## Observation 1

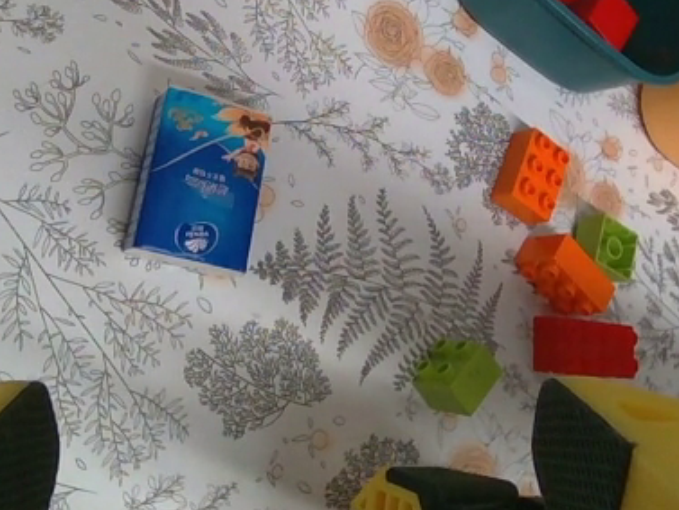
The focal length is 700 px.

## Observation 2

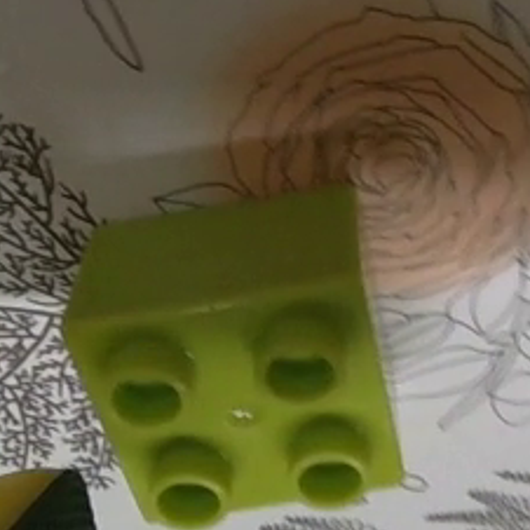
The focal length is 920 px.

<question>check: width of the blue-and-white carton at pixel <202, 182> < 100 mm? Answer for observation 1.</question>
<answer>yep</answer>
